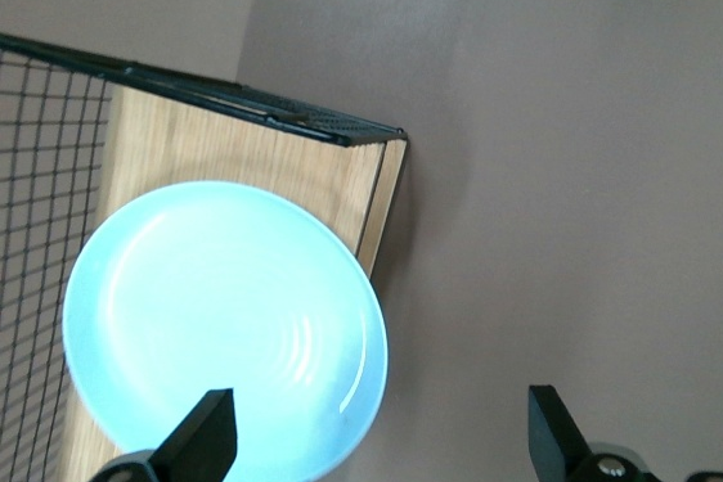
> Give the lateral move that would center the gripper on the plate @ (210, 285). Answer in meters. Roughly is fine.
left by 0.10 meters
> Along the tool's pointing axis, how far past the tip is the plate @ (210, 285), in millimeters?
about 116 millimeters
